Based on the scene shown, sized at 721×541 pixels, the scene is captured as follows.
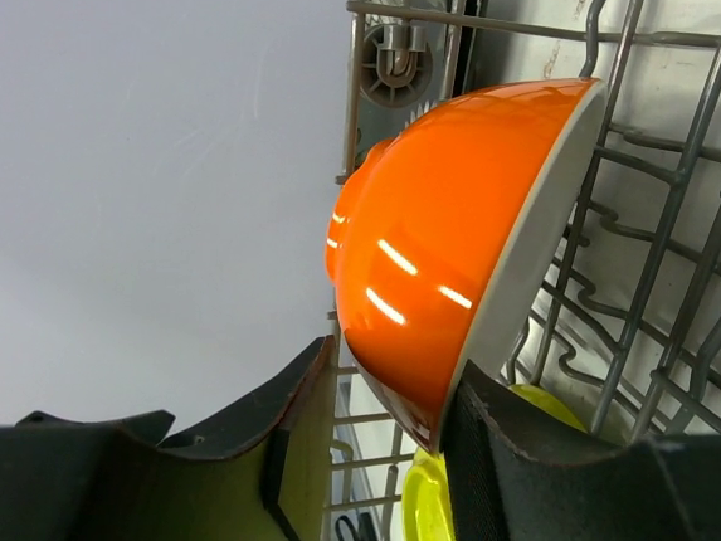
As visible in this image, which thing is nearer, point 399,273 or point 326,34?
point 399,273

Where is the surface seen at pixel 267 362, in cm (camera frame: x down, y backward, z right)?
(12.3, -66.8, -12.4)

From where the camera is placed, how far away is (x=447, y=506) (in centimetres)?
18.3

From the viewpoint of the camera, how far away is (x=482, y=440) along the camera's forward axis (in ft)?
0.235

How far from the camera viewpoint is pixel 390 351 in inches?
4.51

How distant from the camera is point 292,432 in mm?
79

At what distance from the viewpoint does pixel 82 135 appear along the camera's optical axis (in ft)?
1.634

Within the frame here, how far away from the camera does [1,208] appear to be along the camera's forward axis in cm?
51.4

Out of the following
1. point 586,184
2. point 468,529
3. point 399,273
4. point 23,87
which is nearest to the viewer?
point 468,529

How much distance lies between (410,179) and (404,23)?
8.0 centimetres

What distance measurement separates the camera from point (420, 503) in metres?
0.211

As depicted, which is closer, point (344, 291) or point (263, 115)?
point (344, 291)

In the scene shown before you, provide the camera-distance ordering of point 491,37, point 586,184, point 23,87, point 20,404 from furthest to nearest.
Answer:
1. point 20,404
2. point 23,87
3. point 491,37
4. point 586,184

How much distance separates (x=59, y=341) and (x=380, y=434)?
39.1cm

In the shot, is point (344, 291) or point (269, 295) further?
point (269, 295)

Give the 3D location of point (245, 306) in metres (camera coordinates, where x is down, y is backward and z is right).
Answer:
(0.045, -0.621, -0.141)

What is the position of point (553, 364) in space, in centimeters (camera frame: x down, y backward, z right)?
(4.1, -21.2, 8.4)

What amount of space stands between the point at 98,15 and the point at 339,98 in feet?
0.759

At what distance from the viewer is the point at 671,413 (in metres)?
0.149

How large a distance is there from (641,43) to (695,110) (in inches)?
1.34

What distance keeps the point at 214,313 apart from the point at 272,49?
31.3 centimetres

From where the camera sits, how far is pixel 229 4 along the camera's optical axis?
472 millimetres

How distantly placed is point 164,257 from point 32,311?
15.8cm
